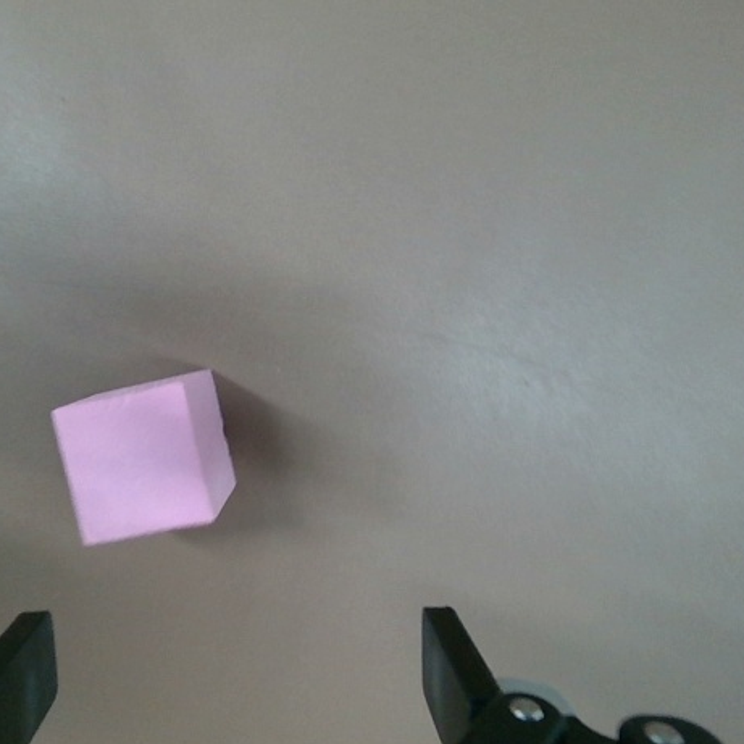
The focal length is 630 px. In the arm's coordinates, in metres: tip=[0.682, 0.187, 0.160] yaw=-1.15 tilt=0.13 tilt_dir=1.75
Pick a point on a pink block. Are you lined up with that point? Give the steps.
Pink block: at (146, 459)
Going straight down, the gripper lands at: (296, 479)
Offset right in the picture ≈ -0.058 m
Offset up in the picture ≈ 0.023 m
Picture right, in the arm's axes = (cos(yaw), sin(yaw)) = (cos(-1.15), sin(-1.15)) = (0.408, -0.913)
Picture up, in the arm's axes = (-sin(yaw), cos(yaw)) = (0.913, 0.408)
Move = offset right · picture right + offset up · picture up = -0.058 · (0.408, -0.913) + 0.023 · (0.913, 0.408) = (-0.003, 0.062) m
Target = tip + move = (0.682, 0.187) + (-0.003, 0.062) = (0.679, 0.249) m
Length of the move = √((-0.003)² + 0.062²) = 0.062 m
Lined up (within 0.02 m)? 0.062 ≥ 0.02, so no
